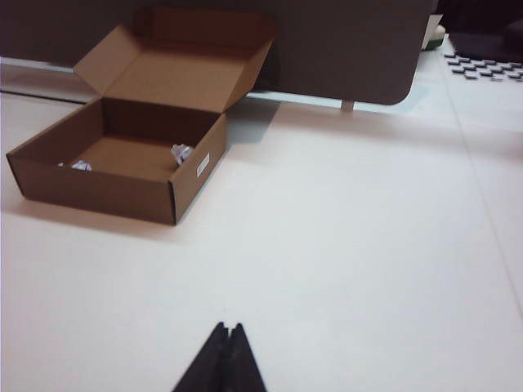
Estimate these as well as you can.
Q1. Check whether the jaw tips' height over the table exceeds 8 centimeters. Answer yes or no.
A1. yes

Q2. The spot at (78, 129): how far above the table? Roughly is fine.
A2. 4 centimeters

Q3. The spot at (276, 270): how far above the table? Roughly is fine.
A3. 0 centimeters

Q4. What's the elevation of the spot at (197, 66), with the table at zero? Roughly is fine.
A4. 8 centimeters

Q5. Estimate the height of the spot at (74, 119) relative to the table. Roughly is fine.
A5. 5 centimeters

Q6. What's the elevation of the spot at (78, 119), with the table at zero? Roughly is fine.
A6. 5 centimeters

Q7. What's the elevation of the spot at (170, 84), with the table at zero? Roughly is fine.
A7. 7 centimeters

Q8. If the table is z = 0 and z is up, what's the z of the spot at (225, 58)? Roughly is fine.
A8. 9 centimeters

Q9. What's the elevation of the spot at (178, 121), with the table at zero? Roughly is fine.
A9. 4 centimeters

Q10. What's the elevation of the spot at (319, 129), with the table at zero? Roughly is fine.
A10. 0 centimeters

